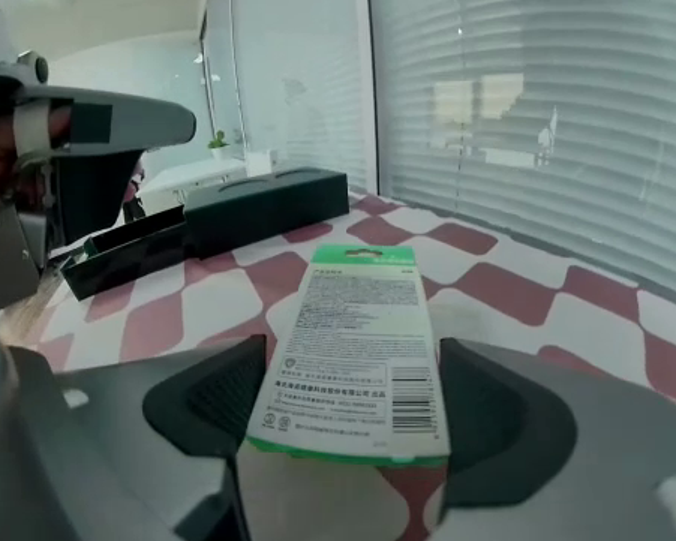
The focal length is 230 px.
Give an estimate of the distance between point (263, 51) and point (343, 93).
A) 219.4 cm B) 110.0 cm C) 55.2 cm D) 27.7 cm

C)

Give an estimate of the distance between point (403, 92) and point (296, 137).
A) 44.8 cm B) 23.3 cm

A)

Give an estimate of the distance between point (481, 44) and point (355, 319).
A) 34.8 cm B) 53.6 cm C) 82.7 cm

A)

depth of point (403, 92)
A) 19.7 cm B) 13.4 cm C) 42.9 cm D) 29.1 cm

D)

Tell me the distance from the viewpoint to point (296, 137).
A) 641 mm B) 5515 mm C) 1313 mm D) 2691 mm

A)

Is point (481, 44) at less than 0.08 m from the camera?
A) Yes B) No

B)

